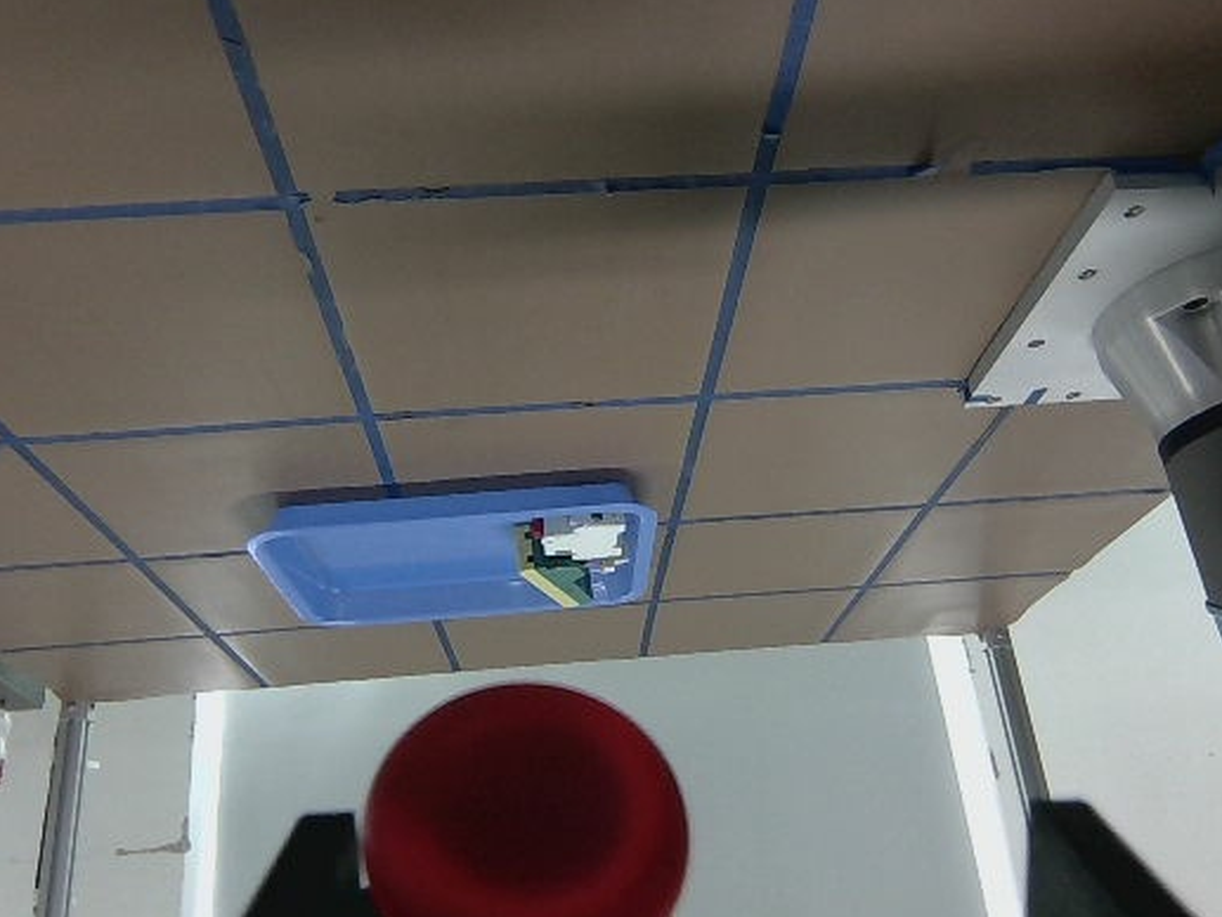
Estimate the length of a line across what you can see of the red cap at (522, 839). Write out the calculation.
Real span ≈ 3.8 cm
Endpoints: (365, 839), (686, 839)
Apparent span = 686 - 365 = 321 px
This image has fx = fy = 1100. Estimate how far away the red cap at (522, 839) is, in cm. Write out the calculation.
Distance = focal length * real span / apparent span = 1100 * 3.8 / 321 = 13.0 cm
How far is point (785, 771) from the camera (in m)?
2.514
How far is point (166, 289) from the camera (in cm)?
60.6
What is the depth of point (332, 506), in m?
0.886
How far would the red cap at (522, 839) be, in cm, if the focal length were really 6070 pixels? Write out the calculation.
Distance = focal length * real span / apparent span = 6070 * 3.8 / 321 = 71.9 cm
